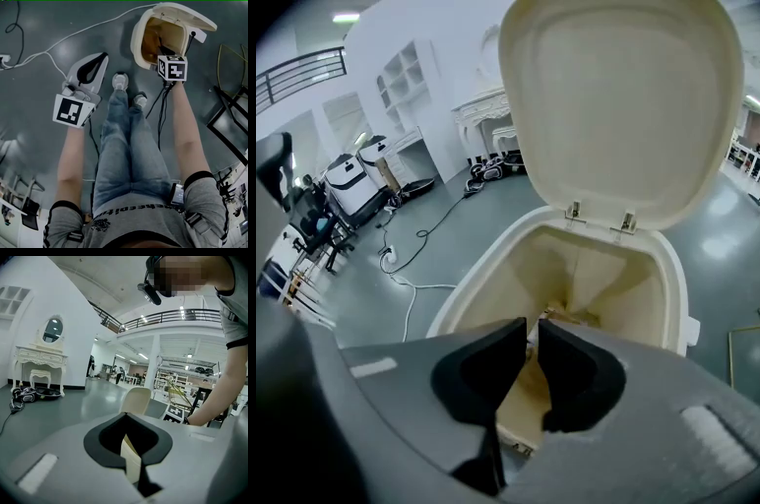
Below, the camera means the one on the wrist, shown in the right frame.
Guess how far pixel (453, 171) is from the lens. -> 181 cm from the camera.
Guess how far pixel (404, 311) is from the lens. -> 66 cm from the camera.
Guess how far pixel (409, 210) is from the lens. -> 147 cm from the camera.
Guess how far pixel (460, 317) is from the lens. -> 17 cm from the camera.
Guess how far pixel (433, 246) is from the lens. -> 92 cm from the camera.
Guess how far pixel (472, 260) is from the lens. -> 75 cm from the camera.
